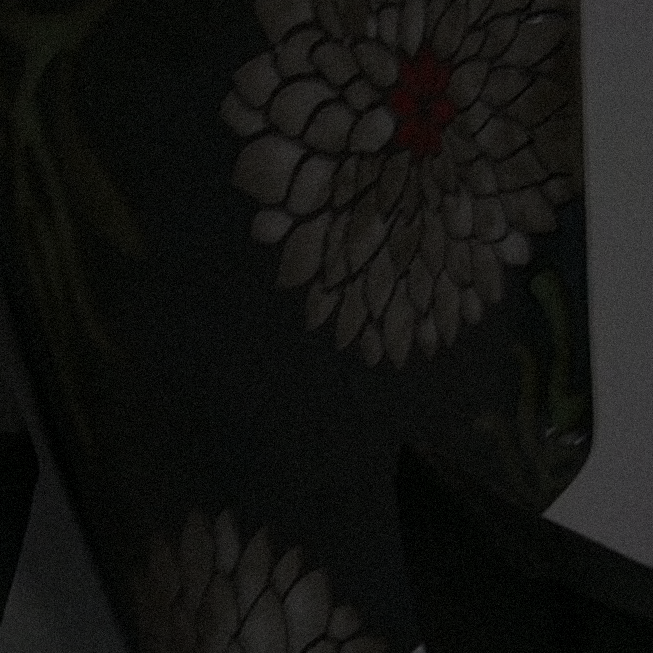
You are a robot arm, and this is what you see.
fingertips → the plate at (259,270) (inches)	2
